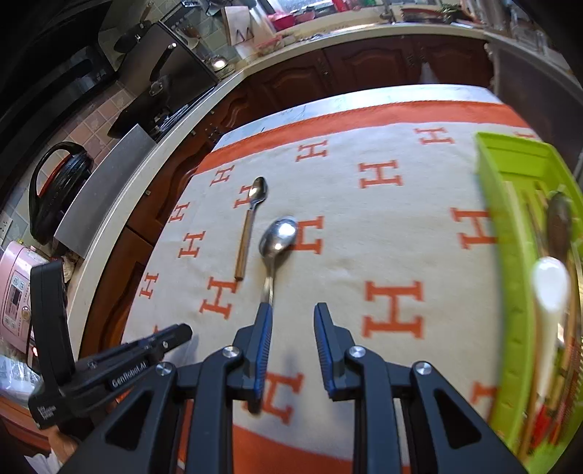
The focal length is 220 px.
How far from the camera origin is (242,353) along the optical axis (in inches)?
3.10

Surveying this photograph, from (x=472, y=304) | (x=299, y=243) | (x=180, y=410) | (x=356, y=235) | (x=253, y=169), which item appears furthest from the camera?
(x=253, y=169)

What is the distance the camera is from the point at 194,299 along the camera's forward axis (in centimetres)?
24.1

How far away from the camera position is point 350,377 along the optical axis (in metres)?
0.070

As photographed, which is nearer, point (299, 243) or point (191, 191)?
point (299, 243)

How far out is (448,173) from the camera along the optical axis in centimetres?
18.2

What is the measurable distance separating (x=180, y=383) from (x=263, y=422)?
0.118 m

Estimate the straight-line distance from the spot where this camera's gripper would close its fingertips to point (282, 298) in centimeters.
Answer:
6.6

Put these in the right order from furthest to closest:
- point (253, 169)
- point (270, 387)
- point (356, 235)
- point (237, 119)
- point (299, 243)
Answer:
point (237, 119) > point (253, 169) > point (299, 243) > point (356, 235) > point (270, 387)

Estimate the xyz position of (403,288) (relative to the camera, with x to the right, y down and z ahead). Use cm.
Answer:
(8.5, 2.9, 15.3)

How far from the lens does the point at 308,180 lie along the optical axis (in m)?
0.262

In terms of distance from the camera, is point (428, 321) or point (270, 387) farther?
point (270, 387)

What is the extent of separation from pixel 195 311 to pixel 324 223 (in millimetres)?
172

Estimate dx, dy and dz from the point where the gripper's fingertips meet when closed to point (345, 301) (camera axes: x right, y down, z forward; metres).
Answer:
(0.041, 0.003, 0.040)

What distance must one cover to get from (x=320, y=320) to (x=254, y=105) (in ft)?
3.188

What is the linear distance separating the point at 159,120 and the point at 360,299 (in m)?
0.876

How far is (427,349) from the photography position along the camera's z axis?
0.402 feet

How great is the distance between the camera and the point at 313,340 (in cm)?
16.3

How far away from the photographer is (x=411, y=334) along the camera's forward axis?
13.4 centimetres

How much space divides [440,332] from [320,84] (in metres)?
0.959

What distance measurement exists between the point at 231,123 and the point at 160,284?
0.641 m

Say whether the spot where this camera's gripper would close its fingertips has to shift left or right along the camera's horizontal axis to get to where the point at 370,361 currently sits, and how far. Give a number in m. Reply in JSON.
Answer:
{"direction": "right", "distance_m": 0.028}

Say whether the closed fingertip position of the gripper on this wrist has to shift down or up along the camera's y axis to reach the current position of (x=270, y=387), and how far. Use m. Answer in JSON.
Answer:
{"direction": "down", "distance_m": 0.073}

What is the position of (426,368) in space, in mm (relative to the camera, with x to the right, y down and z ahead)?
(50, 44, 64)

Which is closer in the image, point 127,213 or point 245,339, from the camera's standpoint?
point 245,339

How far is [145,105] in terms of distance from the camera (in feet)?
1.642

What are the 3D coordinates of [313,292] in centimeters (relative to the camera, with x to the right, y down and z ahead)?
(1.8, 3.5, 18.4)
